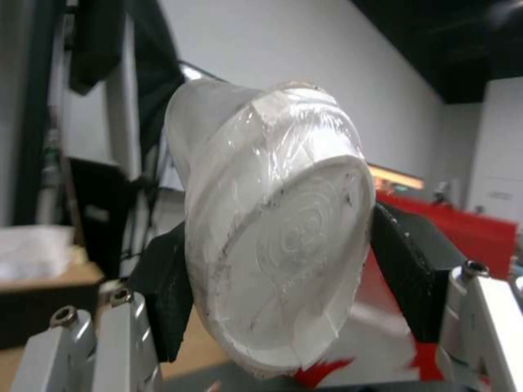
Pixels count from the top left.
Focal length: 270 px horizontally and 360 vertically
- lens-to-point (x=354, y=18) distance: 8.0 feet
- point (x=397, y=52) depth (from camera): 8.8 feet
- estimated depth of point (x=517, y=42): 9.7 feet
